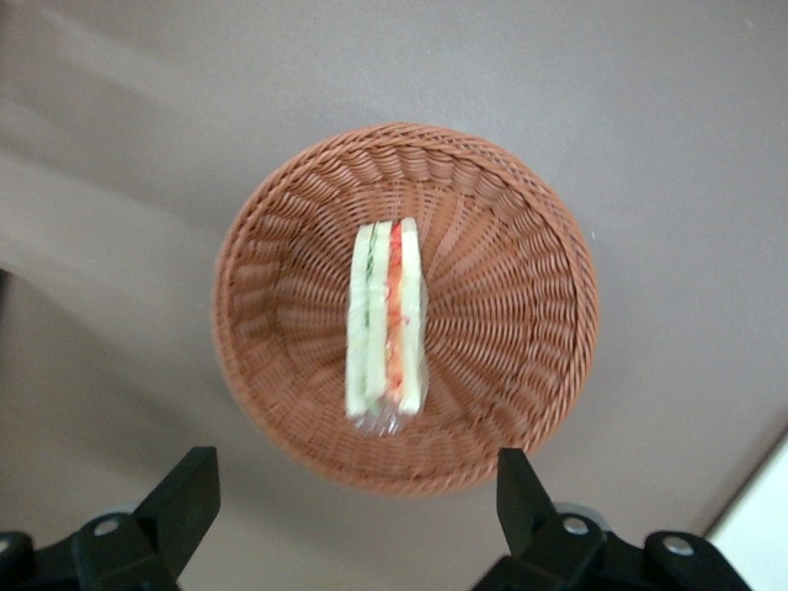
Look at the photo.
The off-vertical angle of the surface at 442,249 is 80 deg.
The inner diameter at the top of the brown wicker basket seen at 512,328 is 274 millimetres.
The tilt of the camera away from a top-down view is 15 deg.
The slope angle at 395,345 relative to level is 41 deg.
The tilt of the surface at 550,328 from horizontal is 62 deg.
